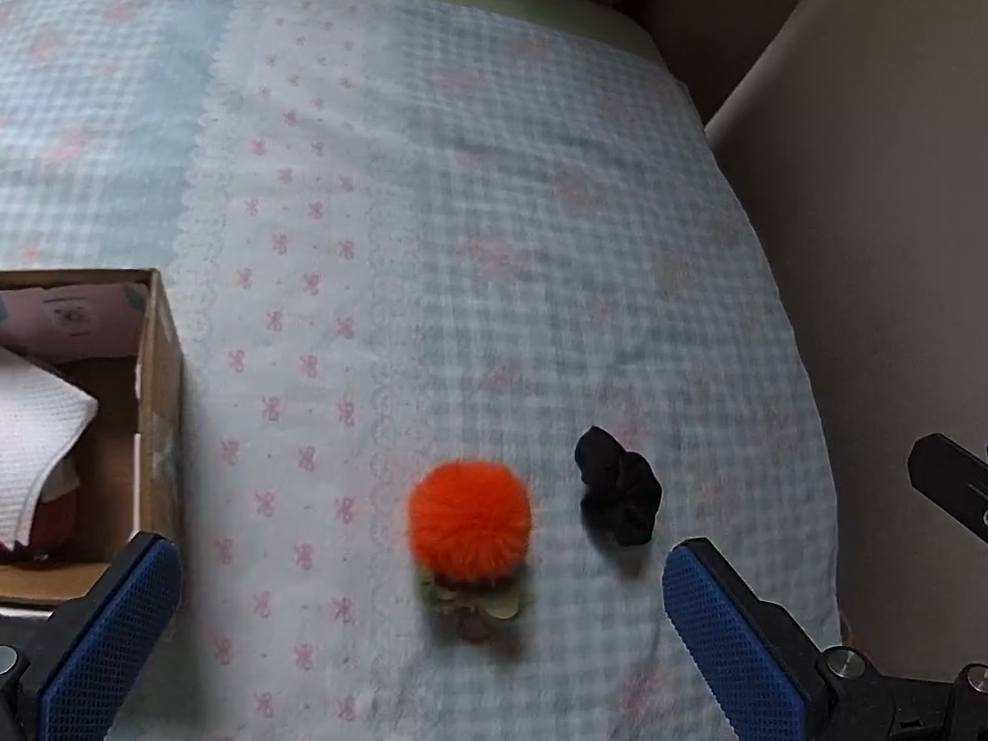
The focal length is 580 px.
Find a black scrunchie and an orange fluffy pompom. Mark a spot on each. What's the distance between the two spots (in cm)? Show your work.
Black scrunchie: at (619, 498), depth ≈ 34.5 cm
Orange fluffy pompom: at (469, 522), depth ≈ 29.7 cm
Gap in the image plane ≈ 9.9 cm
Depth gap = 34.5 − 29.7 = 4.8 cm
Straight-line distance = √(gap in the image plane² + depth gap²) = √(9.9² + 4.8²) = 11.0 cm
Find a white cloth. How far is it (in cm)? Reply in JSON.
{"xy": [1, 440], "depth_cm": 24.7}
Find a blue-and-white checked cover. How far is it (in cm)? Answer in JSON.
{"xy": [425, 198], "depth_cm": 44.1}
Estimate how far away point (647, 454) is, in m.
0.398
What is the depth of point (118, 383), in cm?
33.1
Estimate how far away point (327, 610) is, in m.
0.317
